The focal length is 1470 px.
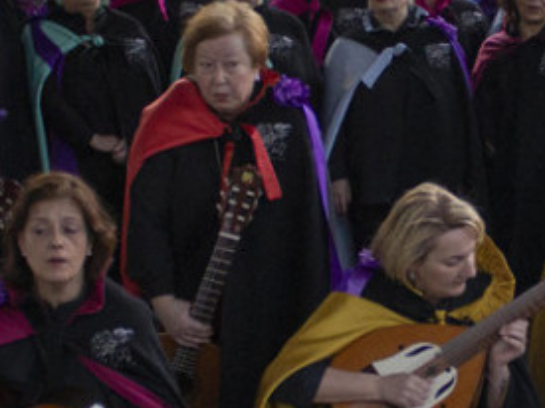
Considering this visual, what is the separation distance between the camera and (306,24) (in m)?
7.44

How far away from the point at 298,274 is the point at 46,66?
6.07ft

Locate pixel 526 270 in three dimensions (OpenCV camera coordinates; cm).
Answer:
(120, 31, 693)

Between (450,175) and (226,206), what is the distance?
5.90ft

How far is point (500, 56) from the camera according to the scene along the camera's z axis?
22.6 ft

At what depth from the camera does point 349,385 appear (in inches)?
183

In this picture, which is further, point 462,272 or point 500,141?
point 500,141

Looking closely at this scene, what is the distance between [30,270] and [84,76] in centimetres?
204

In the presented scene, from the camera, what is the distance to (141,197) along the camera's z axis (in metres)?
5.26

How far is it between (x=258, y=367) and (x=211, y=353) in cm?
17

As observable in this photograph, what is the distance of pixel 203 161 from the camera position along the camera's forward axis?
208 inches

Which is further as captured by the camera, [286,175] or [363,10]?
[363,10]

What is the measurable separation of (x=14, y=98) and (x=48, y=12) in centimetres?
40

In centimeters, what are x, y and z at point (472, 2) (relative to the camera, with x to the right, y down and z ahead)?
(106, -107, 783)

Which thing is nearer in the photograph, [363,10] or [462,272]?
[462,272]

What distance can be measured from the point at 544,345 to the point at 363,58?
78.4 inches

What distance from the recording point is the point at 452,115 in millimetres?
6580

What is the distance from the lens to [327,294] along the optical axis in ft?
17.4

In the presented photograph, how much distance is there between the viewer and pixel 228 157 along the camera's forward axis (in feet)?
17.3

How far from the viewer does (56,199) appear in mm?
4585

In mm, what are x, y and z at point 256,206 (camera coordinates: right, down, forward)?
(-53, 12, 5258)
